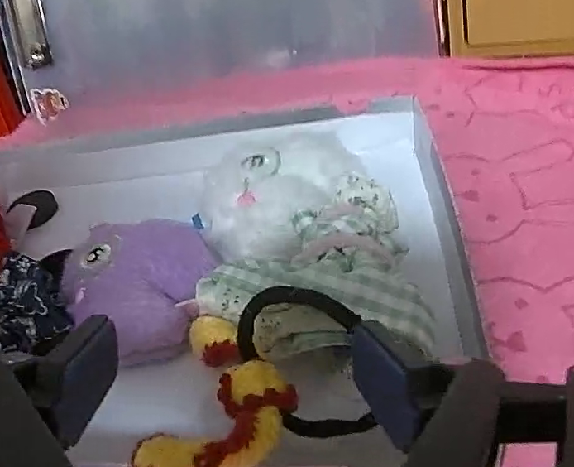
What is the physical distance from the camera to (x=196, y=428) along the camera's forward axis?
21.8 centimetres

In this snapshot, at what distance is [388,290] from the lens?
20.1 centimetres

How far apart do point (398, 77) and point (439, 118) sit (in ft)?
0.192

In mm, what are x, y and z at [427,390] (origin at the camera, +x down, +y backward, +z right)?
(25, -94, 22)

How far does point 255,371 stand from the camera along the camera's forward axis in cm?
18.9

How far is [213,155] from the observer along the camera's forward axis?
0.363 meters

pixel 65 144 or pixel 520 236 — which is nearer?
pixel 520 236

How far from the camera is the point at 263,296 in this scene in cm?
18.9

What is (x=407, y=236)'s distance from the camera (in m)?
0.293

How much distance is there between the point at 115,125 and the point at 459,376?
0.391 meters

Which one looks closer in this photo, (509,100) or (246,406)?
(246,406)

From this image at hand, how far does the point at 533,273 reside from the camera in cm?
26.4

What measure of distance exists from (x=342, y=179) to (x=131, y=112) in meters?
0.233

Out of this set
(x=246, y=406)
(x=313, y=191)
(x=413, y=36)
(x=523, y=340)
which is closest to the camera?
(x=246, y=406)

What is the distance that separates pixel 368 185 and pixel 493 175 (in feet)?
0.323

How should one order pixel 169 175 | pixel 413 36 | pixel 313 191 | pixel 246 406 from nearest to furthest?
1. pixel 246 406
2. pixel 313 191
3. pixel 169 175
4. pixel 413 36

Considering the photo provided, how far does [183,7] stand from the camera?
425 millimetres

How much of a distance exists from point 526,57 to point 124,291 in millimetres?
354

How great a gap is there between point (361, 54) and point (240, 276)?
26.8 cm

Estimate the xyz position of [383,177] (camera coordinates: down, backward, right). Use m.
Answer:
(-0.030, -0.333, 0.053)

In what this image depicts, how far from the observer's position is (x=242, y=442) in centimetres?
15.8

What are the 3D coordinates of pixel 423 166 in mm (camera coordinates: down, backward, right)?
(-35, -318, 72)
